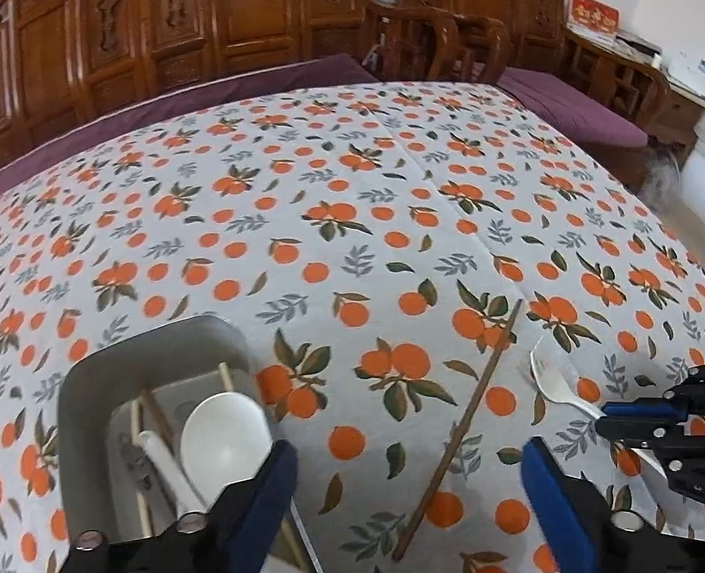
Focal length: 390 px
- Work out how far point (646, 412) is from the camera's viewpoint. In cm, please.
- Roughly 17.7 centimetres
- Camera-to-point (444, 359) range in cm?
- Roughly 24.7 centimetres
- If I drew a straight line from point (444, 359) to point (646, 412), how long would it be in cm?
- Roughly 13.9 centimetres
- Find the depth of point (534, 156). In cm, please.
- Roughly 45.9 centimetres
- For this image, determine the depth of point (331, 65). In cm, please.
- Roughly 101.7 centimetres
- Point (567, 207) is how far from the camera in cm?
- Roughly 38.0 centimetres
